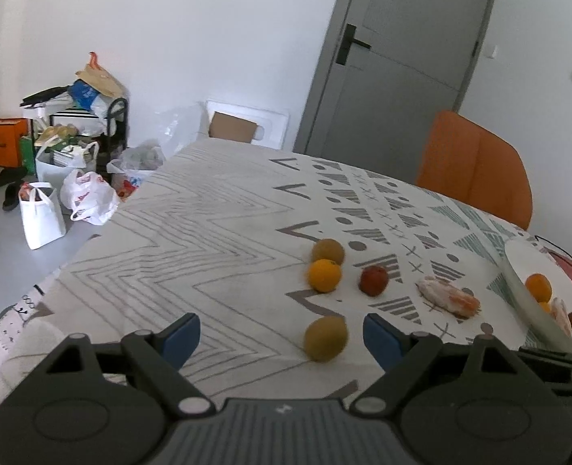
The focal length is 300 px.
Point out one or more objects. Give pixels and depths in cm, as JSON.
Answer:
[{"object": "small orange", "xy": [323, 274], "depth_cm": 21.9}, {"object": "greenish-brown kiwi", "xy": [325, 336], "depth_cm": 16.8}, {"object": "red fruit", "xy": [374, 280], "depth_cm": 23.3}, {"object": "grey door", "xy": [399, 68], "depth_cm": 141.0}, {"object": "white plate", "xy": [529, 300], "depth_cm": 23.8}, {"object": "orange chair", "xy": [476, 168], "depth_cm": 75.4}]

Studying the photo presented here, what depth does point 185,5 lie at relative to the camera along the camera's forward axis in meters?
1.197

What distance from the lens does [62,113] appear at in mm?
1290

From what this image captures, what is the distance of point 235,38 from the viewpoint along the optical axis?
1330 millimetres

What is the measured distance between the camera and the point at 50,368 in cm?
6.2

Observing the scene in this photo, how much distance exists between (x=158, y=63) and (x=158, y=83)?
0.405ft

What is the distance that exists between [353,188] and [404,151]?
58.49 inches

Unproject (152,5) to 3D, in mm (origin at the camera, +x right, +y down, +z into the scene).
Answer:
(-721, -1249, 1172)

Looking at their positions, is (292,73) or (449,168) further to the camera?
(292,73)

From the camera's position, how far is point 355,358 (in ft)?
0.596

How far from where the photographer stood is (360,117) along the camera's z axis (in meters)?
1.580

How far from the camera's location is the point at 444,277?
285 millimetres

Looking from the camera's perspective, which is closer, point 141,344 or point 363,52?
point 141,344

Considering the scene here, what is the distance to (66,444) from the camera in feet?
0.116

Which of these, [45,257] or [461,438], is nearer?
[461,438]

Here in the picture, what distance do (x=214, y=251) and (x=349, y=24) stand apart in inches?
62.06

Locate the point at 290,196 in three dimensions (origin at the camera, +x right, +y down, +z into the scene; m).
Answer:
(0.005, -0.041, 0.339)

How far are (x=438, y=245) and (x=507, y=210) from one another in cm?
66.4
